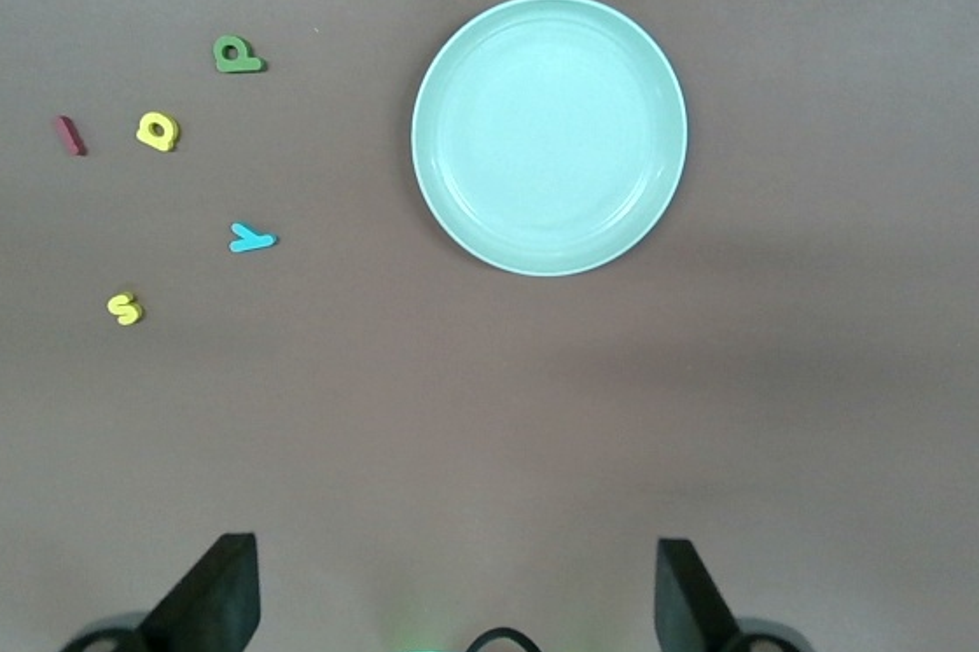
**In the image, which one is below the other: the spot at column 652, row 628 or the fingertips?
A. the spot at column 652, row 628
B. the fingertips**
A.

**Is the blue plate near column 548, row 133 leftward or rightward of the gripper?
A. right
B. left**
A.

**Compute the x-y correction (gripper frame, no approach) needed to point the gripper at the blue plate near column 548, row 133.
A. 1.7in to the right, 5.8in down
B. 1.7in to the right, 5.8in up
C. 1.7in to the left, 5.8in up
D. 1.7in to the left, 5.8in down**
B.

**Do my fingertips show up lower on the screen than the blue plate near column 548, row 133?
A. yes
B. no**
A.

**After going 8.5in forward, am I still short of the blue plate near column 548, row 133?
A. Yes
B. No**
A.

